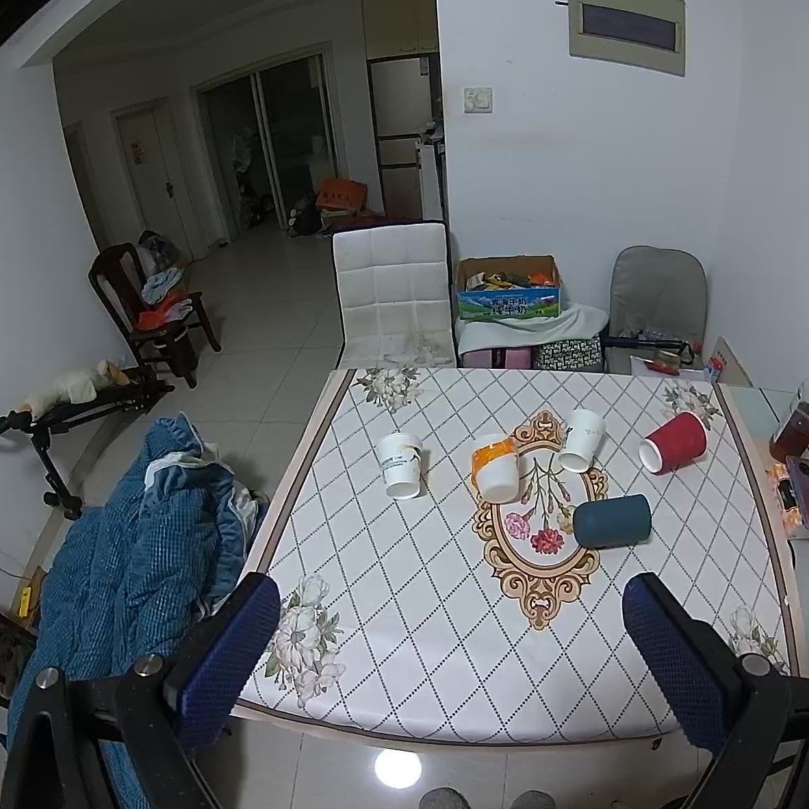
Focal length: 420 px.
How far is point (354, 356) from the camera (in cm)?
148.8
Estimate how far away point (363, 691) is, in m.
0.471
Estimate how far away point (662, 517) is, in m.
0.621
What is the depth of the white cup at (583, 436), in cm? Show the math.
Physical size ~ 10.9 cm
Edges: (573, 472), (591, 411)
Size in the image = sqrt((591 - 573)**2 + (472 - 411)**2) = 64 px
Depth = focal length * physical size / size in the image = 420 * 10.9 / 64 = 71.5 cm
